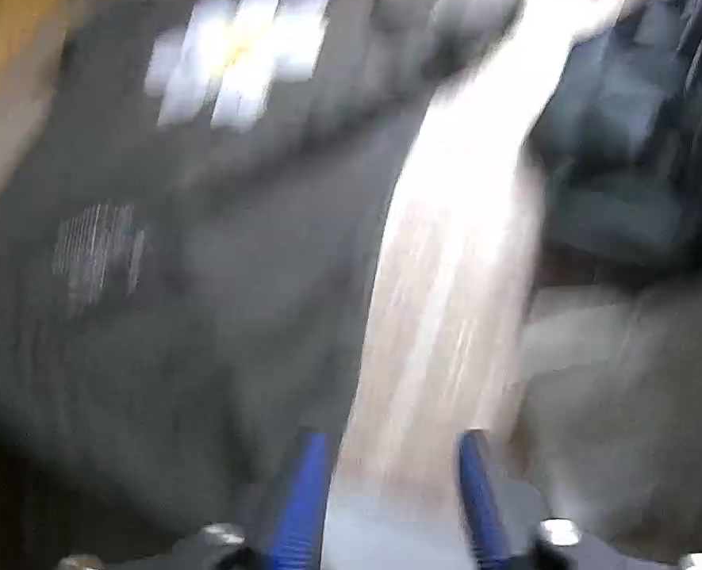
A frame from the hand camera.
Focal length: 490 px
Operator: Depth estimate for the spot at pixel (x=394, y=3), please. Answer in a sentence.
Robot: From where the picture was taken, the spot at pixel (x=394, y=3) is about 49.8 cm away.
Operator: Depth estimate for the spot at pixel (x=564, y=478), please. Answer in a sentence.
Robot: From where the picture was taken, the spot at pixel (x=564, y=478) is about 23.9 cm away.
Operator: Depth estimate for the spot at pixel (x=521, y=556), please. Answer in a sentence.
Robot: From where the picture was taken, the spot at pixel (x=521, y=556) is about 6.7 cm away.
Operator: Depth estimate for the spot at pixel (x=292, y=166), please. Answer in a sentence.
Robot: From where the picture was taken, the spot at pixel (x=292, y=166) is about 39.0 cm away.
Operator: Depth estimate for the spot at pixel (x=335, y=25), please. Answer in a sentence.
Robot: From where the picture was taken, the spot at pixel (x=335, y=25) is about 48.6 cm away.
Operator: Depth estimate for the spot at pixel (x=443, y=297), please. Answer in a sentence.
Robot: From where the picture was taken, the spot at pixel (x=443, y=297) is about 31.8 cm away.
